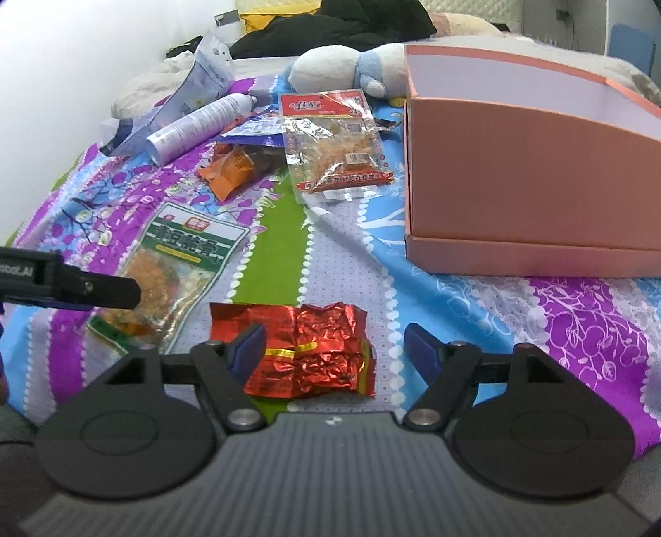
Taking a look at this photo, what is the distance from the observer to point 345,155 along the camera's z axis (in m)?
0.297

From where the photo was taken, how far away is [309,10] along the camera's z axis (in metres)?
1.330

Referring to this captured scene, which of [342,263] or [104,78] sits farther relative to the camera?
[104,78]

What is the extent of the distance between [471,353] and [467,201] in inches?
4.13

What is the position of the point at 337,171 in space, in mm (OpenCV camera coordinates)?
(2, -82, 289)

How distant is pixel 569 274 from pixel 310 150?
26.4 centimetres

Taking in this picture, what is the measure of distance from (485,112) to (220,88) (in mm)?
528

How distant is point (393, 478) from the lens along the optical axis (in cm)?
4.0

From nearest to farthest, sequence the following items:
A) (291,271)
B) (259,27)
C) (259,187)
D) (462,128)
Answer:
1. (462,128)
2. (291,271)
3. (259,187)
4. (259,27)

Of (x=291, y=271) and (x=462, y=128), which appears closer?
(x=462, y=128)

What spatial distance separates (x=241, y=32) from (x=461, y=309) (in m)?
2.194

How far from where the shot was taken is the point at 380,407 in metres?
0.143

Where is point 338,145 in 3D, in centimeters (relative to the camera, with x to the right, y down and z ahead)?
(0.3, -11.7, 30.9)

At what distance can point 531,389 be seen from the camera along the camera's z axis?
0.057m

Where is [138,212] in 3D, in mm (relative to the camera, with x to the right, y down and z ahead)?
(-228, -50, 300)

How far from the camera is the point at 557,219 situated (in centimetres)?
15.2

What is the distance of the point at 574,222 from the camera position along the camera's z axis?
5.87 inches

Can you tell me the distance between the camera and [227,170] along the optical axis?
325mm

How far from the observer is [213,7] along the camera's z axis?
1.444m

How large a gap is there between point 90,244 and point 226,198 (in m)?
0.191

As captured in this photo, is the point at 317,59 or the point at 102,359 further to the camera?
the point at 317,59

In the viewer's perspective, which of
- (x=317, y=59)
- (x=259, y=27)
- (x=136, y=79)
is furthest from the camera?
(x=259, y=27)

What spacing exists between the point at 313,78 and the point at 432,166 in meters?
0.375
